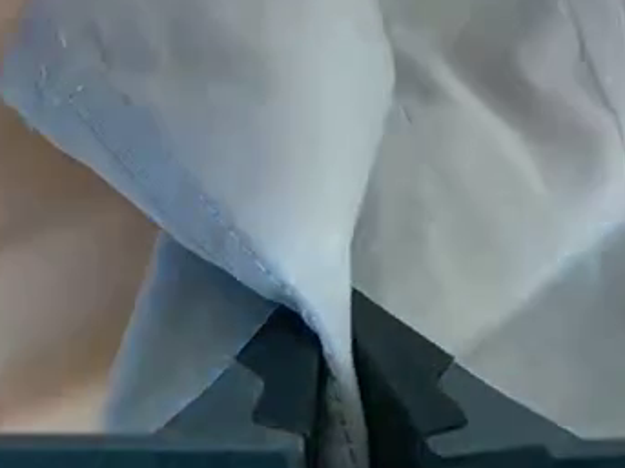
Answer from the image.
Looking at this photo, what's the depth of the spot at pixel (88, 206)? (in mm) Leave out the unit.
196
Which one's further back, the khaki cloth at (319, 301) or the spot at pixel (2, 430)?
spot at pixel (2, 430)
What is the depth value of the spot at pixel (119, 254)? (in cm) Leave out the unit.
19.8
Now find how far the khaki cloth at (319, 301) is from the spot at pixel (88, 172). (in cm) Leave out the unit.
13.4
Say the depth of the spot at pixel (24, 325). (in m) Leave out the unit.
0.187
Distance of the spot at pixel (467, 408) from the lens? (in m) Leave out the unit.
0.065
